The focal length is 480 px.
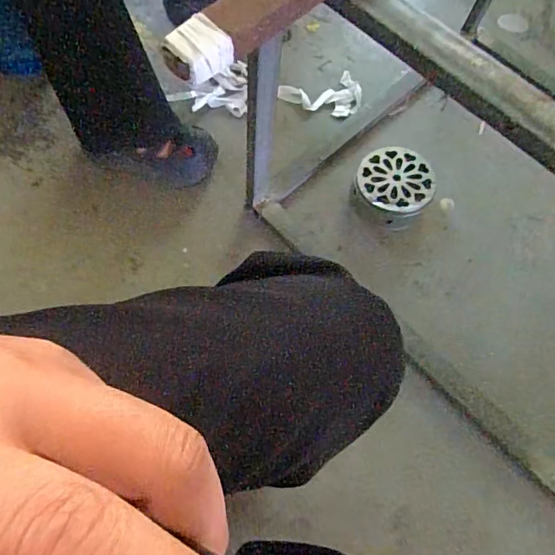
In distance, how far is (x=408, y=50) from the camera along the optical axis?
0.39m

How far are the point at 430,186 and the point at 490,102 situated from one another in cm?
47.0

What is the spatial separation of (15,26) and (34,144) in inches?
8.76

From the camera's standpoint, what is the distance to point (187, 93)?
94.7cm

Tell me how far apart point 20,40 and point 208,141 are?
1.152ft

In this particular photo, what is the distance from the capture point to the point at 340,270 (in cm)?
35.0

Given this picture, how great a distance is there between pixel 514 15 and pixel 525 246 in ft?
1.87

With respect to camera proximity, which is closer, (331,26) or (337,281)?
(337,281)

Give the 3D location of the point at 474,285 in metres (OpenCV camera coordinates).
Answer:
(0.341, 0.014, 0.843)

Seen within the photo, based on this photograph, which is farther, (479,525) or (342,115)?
(342,115)

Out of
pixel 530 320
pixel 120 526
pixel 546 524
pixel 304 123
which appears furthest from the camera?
pixel 304 123

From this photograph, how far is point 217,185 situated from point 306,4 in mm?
546

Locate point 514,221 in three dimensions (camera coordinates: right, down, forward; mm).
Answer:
(453, -107, 929)

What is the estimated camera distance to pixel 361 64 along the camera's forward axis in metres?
1.00

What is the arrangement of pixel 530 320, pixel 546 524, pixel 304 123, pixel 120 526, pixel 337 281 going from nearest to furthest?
pixel 120 526 < pixel 337 281 < pixel 546 524 < pixel 530 320 < pixel 304 123

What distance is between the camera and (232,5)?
0.35 m

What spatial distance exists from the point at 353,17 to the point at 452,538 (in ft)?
2.23

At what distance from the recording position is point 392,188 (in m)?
0.83

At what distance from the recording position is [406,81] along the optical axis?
97.4cm

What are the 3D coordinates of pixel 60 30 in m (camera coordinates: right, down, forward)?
(-0.342, -0.389, 0.737)

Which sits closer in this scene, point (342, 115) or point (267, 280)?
point (267, 280)

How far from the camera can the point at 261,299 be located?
356 millimetres

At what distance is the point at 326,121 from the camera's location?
3.103 ft
